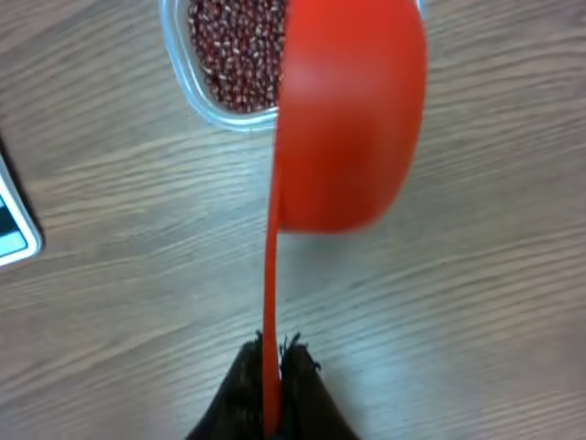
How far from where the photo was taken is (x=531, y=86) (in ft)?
1.045

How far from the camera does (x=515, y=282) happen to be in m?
0.350

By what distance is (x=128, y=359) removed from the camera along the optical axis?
0.370 meters

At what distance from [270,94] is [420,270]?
0.197 meters

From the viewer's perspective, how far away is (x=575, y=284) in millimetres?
350

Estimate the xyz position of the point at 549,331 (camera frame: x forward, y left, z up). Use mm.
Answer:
(358, -230, -100)

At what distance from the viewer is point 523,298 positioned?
1.159ft

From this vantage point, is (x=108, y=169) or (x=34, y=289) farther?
(x=34, y=289)

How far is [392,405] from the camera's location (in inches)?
14.73

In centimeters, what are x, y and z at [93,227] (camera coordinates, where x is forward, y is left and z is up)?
(34.5, 17.7, -0.7)

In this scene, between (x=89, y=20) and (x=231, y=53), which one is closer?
(x=231, y=53)

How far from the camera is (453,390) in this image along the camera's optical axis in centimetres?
37.1

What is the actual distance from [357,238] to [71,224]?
253mm

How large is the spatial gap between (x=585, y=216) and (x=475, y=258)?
0.096 meters

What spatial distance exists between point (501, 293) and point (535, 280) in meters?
0.031

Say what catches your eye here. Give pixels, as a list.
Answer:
- red plastic scoop (349, 116)

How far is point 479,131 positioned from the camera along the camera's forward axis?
326 mm
